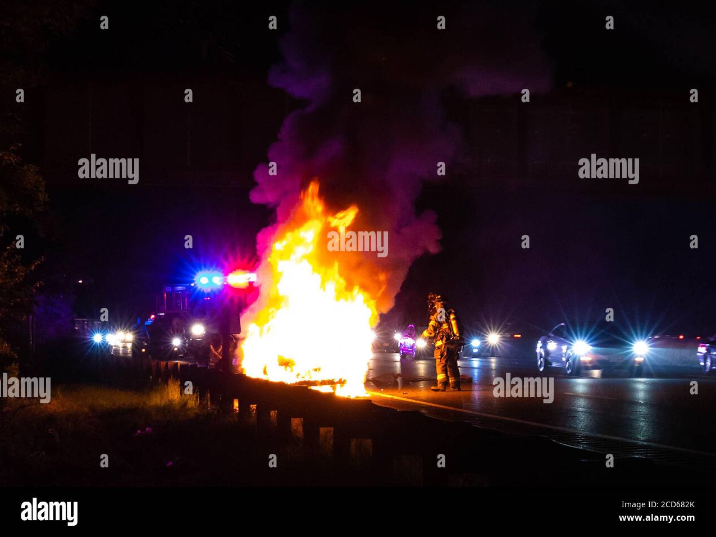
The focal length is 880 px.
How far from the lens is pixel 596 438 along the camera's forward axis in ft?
34.3

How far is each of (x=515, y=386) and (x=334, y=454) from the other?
1202 centimetres

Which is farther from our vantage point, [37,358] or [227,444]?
[37,358]

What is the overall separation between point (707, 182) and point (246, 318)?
37.1 feet

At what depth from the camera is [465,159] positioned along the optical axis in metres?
20.5

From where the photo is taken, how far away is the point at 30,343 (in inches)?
883

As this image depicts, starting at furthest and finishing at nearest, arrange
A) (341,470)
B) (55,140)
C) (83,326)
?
(83,326)
(55,140)
(341,470)

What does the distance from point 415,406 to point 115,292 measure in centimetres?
6707

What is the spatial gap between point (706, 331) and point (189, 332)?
21648mm

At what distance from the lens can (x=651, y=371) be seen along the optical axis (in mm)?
24940

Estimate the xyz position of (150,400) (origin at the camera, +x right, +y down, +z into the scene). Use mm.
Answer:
(-3455, 2196, 14741)

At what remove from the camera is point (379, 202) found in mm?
21328

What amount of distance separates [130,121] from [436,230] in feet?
35.3

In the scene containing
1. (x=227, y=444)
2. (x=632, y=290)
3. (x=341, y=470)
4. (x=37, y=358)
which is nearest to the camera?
(x=341, y=470)

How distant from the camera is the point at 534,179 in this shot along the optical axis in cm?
2064

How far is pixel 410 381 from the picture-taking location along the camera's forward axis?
1859 cm

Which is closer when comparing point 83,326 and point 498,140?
point 498,140

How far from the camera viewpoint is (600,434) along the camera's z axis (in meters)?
10.8

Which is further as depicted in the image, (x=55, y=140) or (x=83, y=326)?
(x=83, y=326)

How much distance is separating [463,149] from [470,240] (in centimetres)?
4054

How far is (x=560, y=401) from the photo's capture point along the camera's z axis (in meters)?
15.1

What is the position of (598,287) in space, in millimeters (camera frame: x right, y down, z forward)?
(13116, 1026, 48254)

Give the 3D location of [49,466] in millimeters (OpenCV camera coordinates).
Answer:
(-3277, 2104, 9397)
